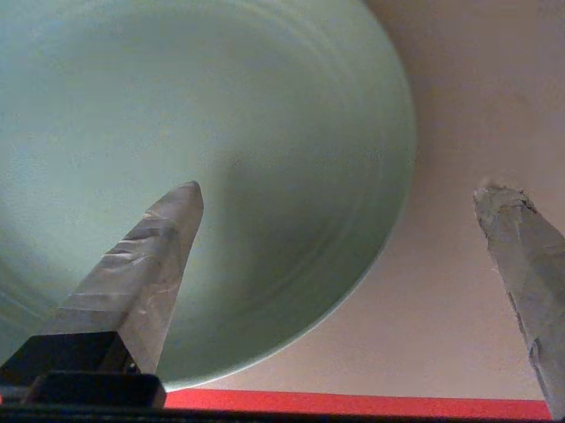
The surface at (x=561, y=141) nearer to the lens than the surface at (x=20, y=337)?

No

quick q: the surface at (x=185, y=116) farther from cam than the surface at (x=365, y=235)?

Yes

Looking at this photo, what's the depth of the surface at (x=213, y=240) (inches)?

6.3

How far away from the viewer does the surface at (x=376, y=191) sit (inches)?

6.2

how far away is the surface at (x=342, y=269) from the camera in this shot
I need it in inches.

5.6

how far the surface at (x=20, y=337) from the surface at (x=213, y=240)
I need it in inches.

2.8

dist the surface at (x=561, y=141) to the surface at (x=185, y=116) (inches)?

7.3

